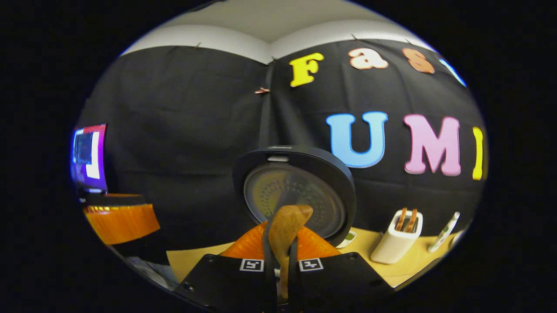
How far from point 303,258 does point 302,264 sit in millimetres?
11

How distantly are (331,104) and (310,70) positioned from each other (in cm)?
36.1

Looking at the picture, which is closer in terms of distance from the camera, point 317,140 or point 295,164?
point 295,164

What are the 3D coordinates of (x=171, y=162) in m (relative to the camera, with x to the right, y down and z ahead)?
(-0.763, 0.028, 0.776)

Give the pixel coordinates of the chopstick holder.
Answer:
[396,241]

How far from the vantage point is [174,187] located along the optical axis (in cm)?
78.5

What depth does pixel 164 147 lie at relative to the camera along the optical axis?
0.727 m

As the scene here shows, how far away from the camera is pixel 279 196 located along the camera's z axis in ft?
0.782

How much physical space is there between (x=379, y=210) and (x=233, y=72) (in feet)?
4.767

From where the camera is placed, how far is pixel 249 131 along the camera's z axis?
97.3 centimetres

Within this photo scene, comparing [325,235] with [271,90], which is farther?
[271,90]

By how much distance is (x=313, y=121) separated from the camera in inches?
30.31

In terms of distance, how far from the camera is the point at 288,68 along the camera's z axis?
2.848 feet

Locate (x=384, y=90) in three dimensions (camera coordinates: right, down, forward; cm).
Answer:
(53.6, -39.6, 47.1)

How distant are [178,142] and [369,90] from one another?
4.057ft

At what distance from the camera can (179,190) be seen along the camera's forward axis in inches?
31.94

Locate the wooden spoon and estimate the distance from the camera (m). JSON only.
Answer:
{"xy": [285, 230], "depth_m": 0.096}

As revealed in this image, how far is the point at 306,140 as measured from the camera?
792 millimetres

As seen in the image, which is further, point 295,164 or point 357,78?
point 357,78
